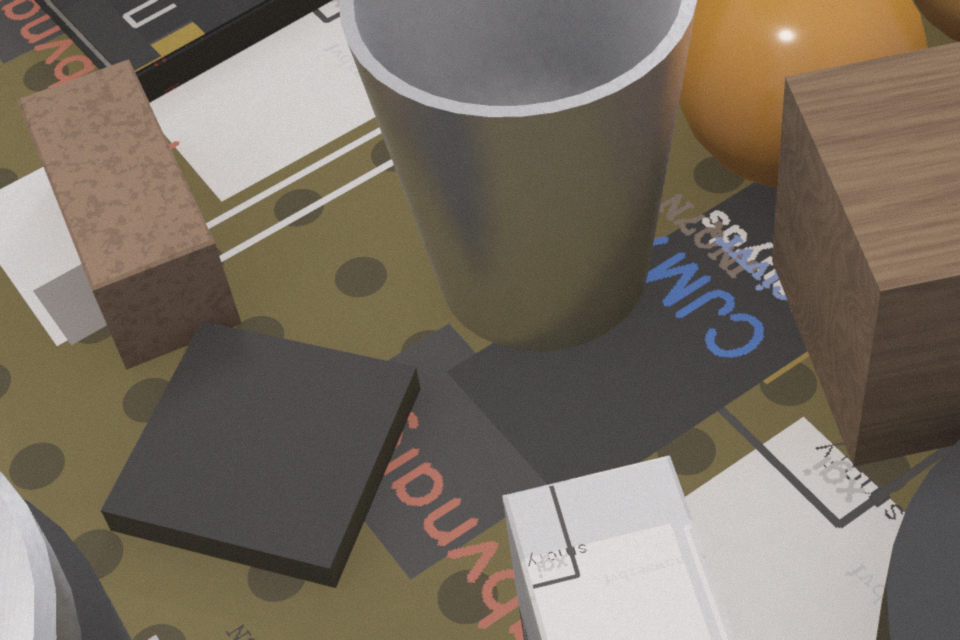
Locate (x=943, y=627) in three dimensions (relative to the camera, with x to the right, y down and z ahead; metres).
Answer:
(0.089, 0.059, 0.321)

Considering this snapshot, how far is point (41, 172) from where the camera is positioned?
45.5 cm

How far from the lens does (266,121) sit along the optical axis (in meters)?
0.459

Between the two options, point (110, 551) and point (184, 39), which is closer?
point (110, 551)

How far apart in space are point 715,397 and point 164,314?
13.3cm

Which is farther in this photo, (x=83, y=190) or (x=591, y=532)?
(x=83, y=190)

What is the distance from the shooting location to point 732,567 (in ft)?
1.183

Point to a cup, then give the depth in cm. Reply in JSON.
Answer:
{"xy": [531, 176], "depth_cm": 34.1}

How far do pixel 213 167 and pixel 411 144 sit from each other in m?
0.119

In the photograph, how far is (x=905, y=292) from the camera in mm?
327

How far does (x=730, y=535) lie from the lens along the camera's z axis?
0.366 m

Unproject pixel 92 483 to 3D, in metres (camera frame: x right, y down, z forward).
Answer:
(-0.091, 0.038, 0.390)

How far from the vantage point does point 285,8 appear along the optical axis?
478 mm

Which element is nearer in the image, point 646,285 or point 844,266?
point 844,266

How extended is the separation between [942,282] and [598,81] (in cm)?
10.8

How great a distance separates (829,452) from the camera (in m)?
0.377

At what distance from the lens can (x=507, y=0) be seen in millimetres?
389

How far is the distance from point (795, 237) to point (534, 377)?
0.069 metres
